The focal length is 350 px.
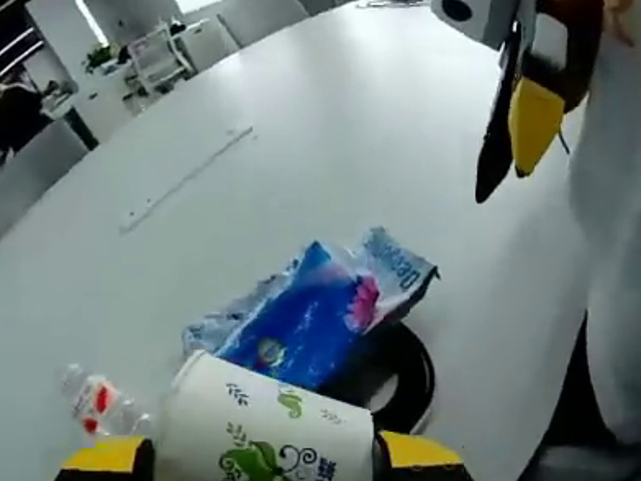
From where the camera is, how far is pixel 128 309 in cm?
36.2

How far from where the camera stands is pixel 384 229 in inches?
13.79

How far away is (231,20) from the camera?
1288 mm

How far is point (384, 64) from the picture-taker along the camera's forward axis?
0.668 metres

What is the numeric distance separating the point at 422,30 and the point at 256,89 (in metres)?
0.515

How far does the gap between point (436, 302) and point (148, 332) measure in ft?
0.959

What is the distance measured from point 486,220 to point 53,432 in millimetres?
529

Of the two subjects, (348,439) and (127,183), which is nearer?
(348,439)

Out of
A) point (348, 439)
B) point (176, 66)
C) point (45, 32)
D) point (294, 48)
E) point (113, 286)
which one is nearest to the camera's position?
point (348, 439)

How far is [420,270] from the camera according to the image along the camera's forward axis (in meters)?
0.237

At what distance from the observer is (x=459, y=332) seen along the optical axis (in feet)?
0.838

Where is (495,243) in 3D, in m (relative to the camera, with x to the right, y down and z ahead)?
(0.170, -0.002, 0.304)

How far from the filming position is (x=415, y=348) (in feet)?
0.813

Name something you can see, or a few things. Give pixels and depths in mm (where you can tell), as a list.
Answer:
- white table (269, 94): 691 mm
- blue tissue pack (322, 307): 243 mm
- small clear bottle (99, 401)

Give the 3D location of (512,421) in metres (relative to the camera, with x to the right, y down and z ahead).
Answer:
(0.144, 0.120, 0.197)

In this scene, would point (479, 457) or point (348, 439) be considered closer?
point (348, 439)

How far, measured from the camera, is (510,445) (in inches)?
7.26

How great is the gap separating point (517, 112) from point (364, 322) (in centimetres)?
16.0
